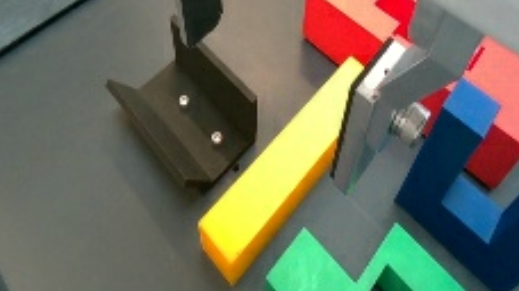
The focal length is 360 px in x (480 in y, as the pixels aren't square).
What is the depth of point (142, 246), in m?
0.31
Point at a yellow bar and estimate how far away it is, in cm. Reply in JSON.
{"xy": [258, 205], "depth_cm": 28.2}
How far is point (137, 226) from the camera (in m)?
0.32
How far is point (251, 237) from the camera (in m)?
0.27
